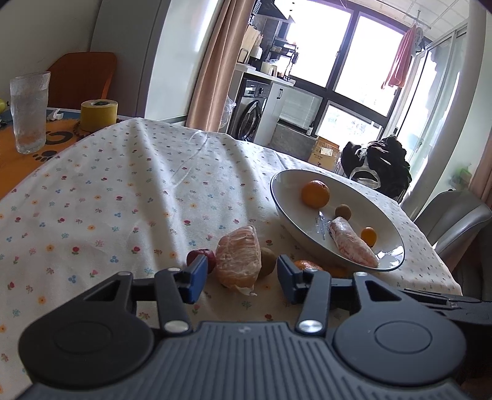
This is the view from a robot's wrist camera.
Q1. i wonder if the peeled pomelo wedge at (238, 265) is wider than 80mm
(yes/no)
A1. No

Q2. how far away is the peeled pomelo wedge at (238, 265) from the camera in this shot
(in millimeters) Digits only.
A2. 170

